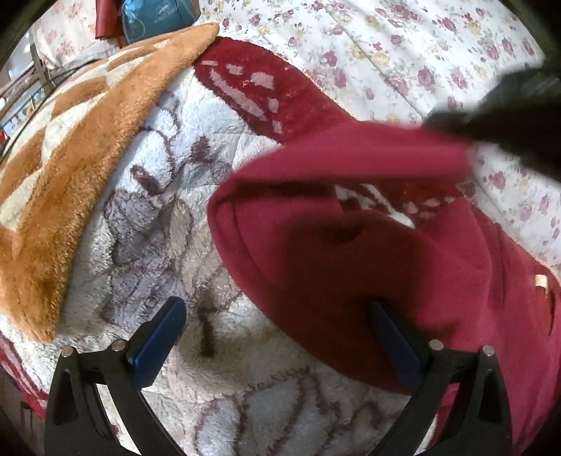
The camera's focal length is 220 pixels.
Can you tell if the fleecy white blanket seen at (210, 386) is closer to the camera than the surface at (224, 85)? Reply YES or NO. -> YES
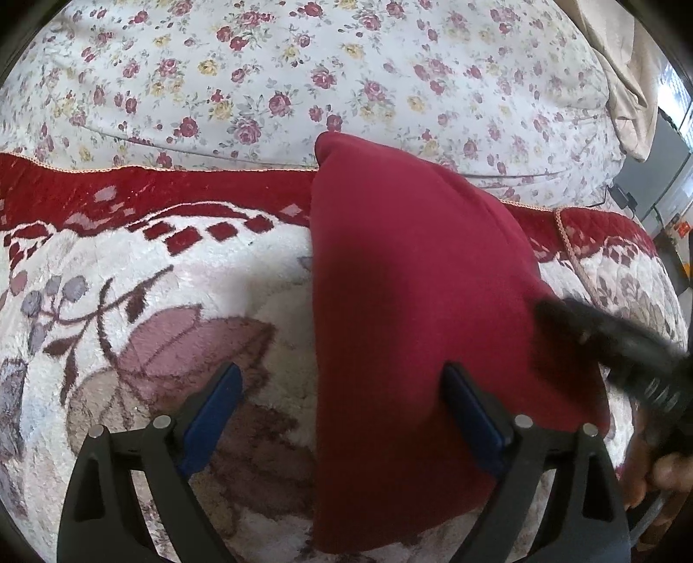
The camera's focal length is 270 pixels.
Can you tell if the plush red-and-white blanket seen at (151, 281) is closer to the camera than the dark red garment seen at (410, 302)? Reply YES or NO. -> NO
